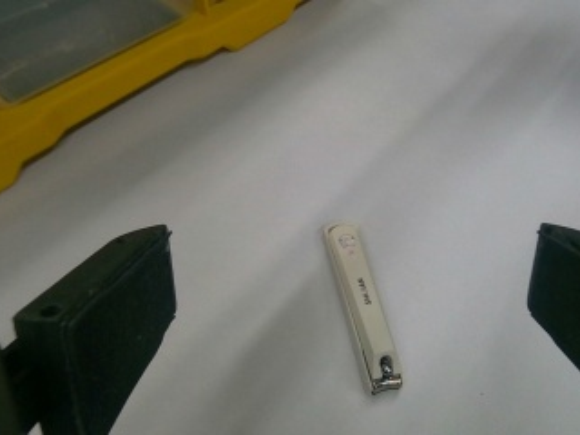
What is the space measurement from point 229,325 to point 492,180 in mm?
146

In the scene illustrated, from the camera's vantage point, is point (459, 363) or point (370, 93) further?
point (370, 93)

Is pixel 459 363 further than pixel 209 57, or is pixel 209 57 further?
pixel 209 57

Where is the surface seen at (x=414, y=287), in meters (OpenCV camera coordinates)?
(0.053, 0.030, 0.164)

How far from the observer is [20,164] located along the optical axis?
18.5 centimetres

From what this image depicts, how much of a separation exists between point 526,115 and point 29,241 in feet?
0.86

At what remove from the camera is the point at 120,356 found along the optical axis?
72 millimetres

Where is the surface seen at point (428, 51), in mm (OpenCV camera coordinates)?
(91, -108, 251)

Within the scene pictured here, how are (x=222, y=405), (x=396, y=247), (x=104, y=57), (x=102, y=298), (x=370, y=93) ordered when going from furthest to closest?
(x=370, y=93) > (x=104, y=57) > (x=396, y=247) > (x=222, y=405) > (x=102, y=298)

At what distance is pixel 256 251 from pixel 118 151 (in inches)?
3.58

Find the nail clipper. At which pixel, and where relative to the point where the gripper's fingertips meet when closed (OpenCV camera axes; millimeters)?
(363,309), offset (12, 26, 32)

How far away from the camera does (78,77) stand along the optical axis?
0.636 feet

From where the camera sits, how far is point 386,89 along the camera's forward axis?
0.23 meters

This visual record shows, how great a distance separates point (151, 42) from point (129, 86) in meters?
0.03

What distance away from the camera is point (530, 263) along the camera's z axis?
0.17m

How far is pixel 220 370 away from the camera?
14.6 cm

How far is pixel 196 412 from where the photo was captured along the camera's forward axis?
0.14 meters

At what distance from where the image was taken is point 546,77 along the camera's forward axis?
23.8 cm
